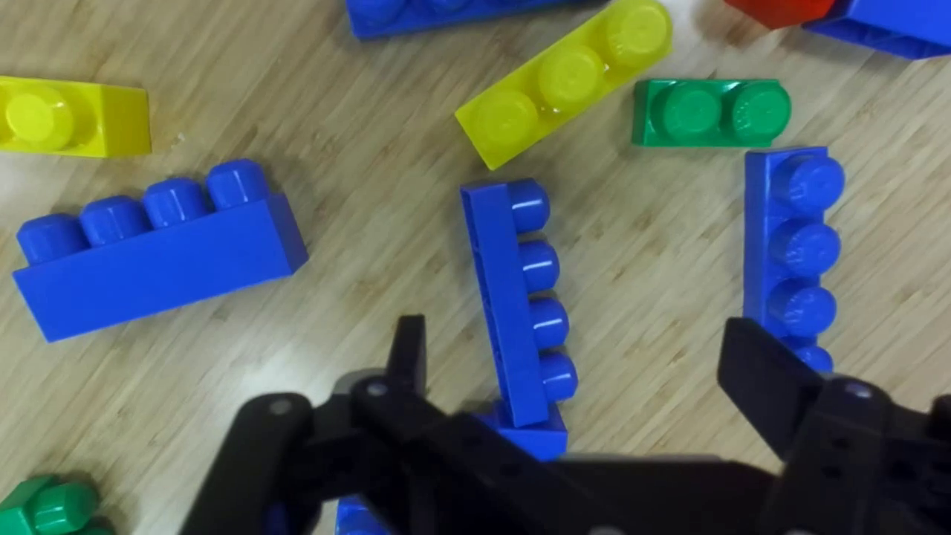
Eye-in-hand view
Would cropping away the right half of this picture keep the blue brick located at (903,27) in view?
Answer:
No.
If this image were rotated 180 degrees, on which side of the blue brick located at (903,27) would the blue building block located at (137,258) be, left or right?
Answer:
Right.
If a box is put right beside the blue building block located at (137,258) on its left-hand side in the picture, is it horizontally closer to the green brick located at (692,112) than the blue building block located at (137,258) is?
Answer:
No.
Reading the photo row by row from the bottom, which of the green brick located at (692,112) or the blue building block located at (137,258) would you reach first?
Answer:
The blue building block.
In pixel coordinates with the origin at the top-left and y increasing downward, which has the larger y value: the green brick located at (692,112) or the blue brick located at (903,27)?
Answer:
The green brick.
